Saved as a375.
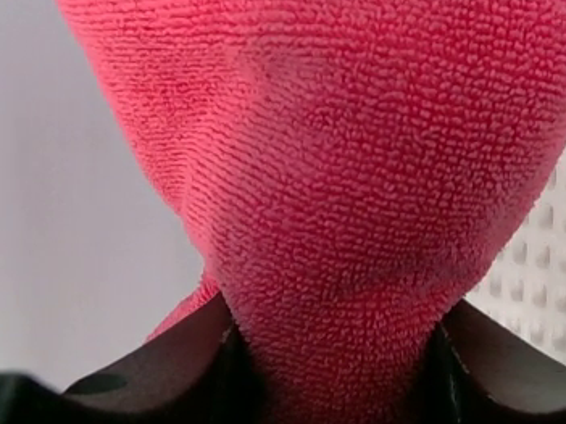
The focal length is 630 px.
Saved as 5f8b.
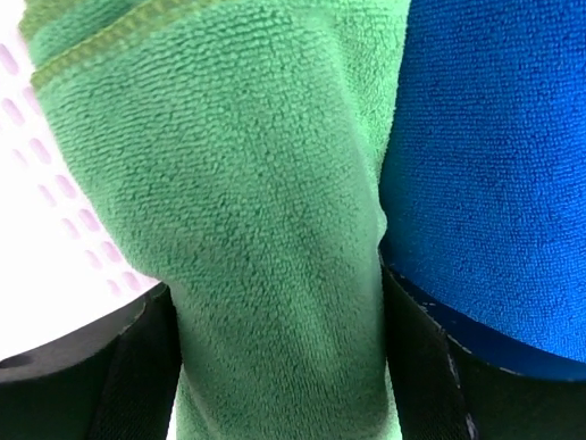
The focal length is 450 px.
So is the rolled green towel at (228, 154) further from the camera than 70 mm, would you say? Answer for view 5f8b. yes
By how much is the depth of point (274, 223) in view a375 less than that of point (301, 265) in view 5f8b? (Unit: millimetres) 23 mm
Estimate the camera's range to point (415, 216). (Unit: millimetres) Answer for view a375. 84 mm
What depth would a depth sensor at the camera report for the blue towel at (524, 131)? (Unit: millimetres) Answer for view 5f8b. 105 mm
